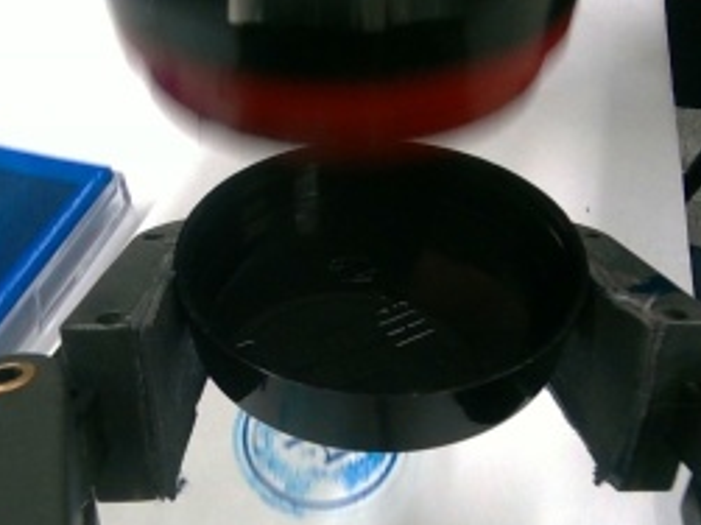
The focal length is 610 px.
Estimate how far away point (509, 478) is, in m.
0.15
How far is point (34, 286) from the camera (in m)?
0.17
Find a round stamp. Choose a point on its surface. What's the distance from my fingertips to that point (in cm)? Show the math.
Where the fingertips would meet: at (362, 278), depth ≈ 10.8 cm
Round stamp: at (308, 478), depth ≈ 14.7 cm
Ahead = object depth - fingertip depth = 14.7 - 10.8 = 3.9 cm
Right of the fingertips ≈ -1.1 cm
Down from the fingertips ≈ 4.7 cm
Straight-line distance = √(ahead² + right² + down²) = √(3.9² + (-1.1)² + 4.7²) = 6.2 cm
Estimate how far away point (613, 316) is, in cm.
7.8
